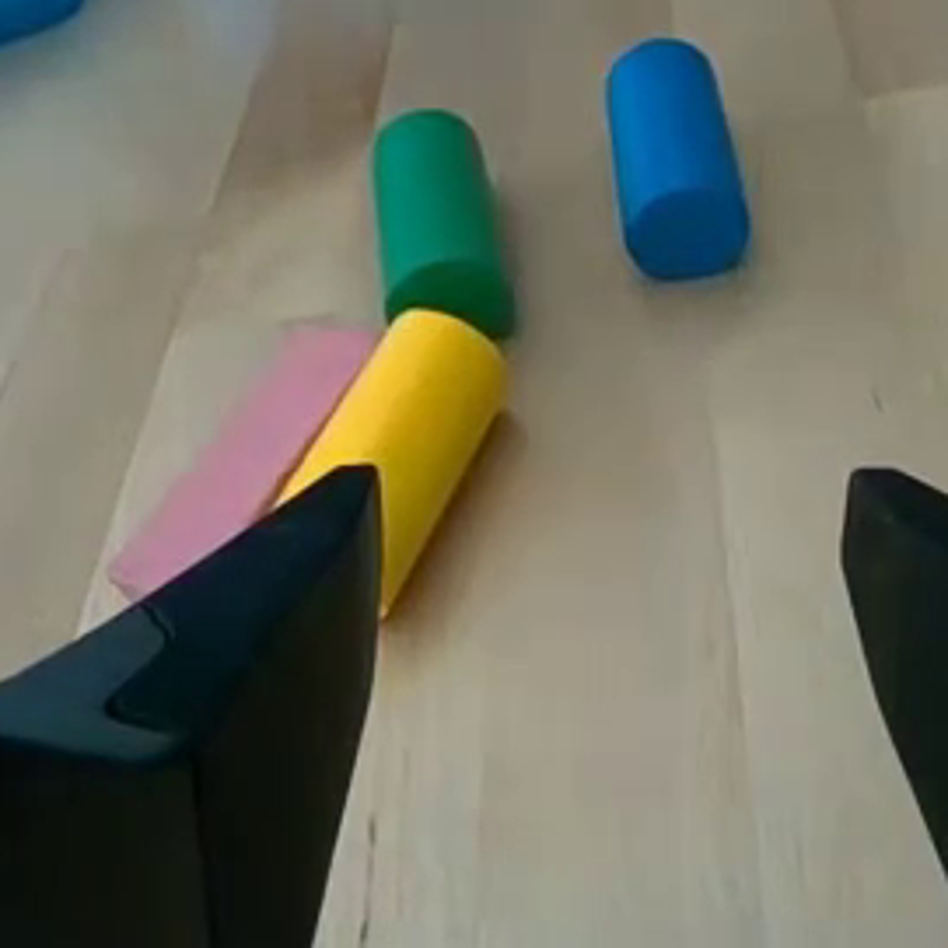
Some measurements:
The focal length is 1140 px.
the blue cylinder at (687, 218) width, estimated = 28 mm
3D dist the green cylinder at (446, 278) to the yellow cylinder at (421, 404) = 37 mm
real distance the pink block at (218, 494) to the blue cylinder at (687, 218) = 121 mm
